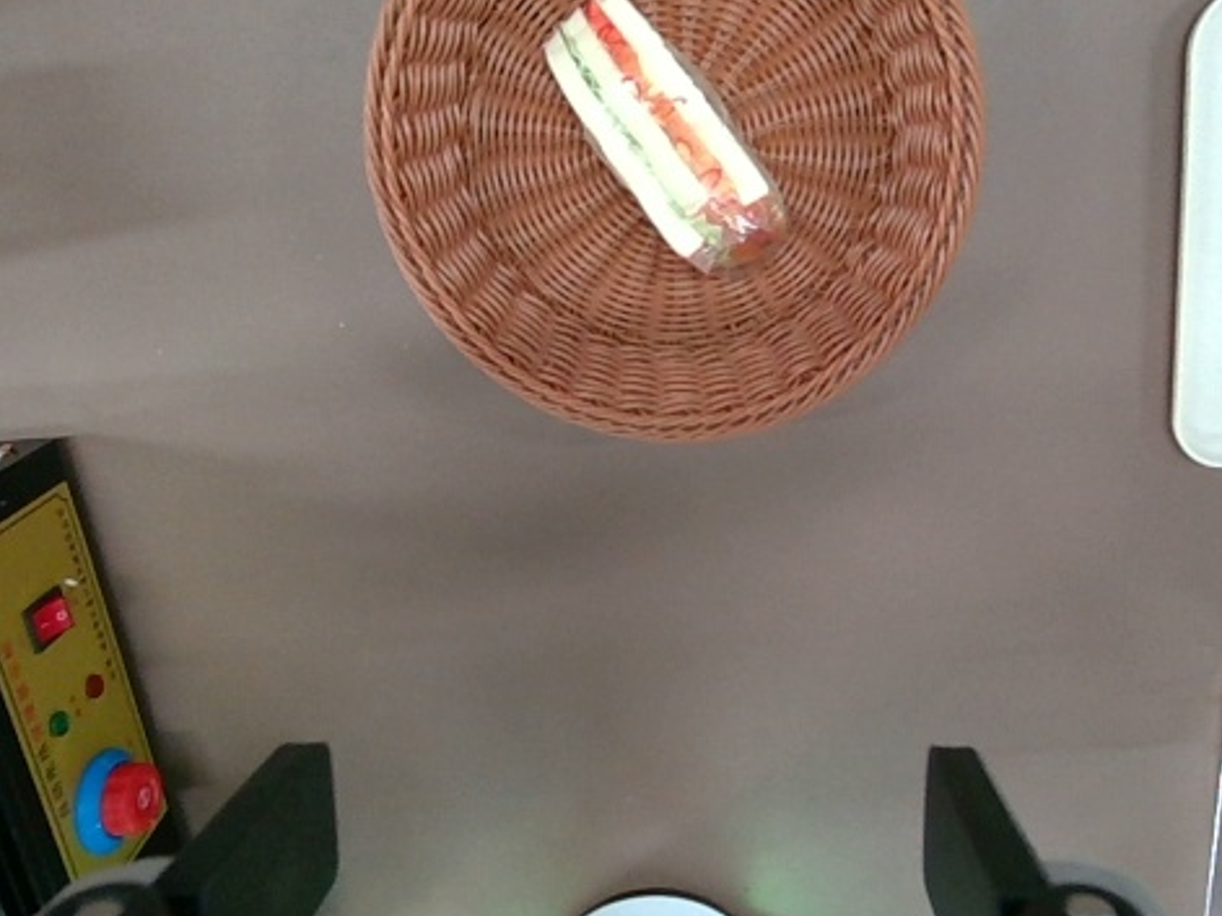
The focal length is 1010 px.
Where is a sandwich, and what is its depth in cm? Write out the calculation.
Position in the image: (660, 125)
Edge pixels: (611, 165), (707, 95)
Apparent span = sqrt((707 - 611)**2 + (165 - 95)**2) = 119 px
Actual span ~ 5.1 cm
Depth = focal length * actual span / apparent span = 1010 * 5.1 / 119 = 43.3 cm
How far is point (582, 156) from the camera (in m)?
0.515
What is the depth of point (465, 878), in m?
0.692
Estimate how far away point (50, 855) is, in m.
0.532
